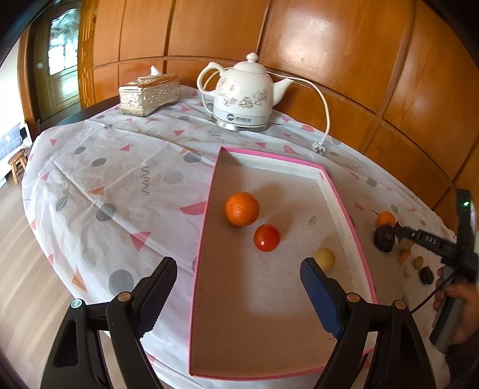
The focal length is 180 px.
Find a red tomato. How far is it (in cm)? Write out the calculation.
Location: (266, 235)
Opposite edges: (267, 224), (267, 251)
Span in pixels = 251 - 224 = 27 px
Actual span ≈ 2.9 cm
Depth = focal length × actual span / span in pixels = 180 × 2.9 / 27 = 19.3 cm
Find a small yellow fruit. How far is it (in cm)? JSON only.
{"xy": [325, 257], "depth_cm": 18.1}
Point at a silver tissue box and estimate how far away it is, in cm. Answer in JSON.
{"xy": [142, 96], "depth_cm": 37.2}
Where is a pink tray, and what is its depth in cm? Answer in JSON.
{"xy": [257, 326], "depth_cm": 14.2}
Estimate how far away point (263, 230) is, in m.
0.189
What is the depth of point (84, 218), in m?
0.180
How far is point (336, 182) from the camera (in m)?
0.333
